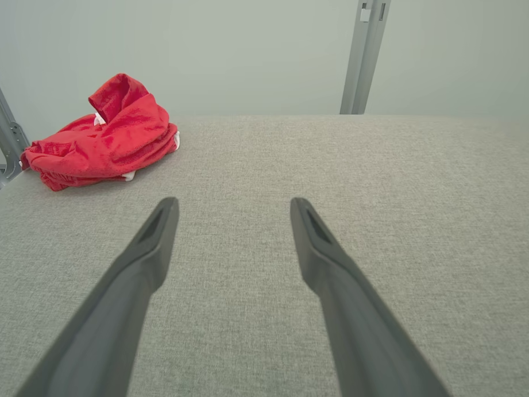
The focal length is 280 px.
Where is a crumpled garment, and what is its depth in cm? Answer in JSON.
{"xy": [104, 139], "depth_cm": 28.3}
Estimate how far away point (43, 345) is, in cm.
17.3
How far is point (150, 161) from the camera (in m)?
0.305
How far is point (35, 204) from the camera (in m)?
0.282
